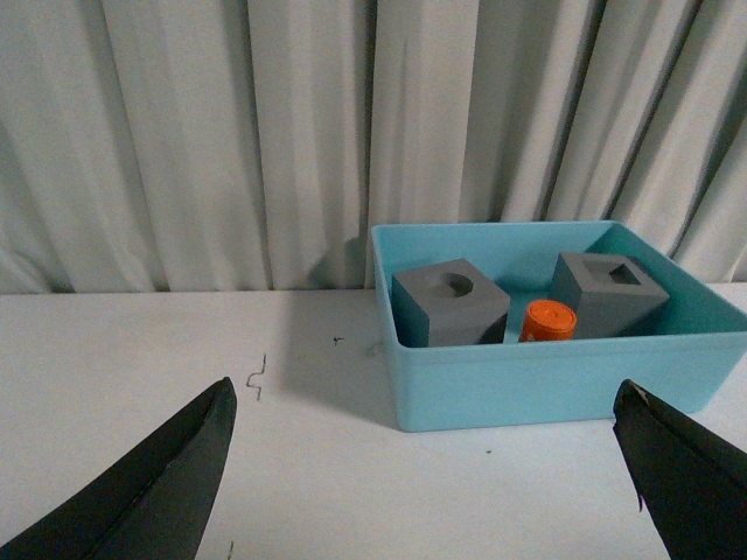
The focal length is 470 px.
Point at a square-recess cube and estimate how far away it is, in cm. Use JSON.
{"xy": [611, 292], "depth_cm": 46.7}
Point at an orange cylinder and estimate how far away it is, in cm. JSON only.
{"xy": [551, 320], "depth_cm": 43.7}
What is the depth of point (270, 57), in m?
0.461
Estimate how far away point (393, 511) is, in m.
0.355
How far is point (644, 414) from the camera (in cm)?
9.0
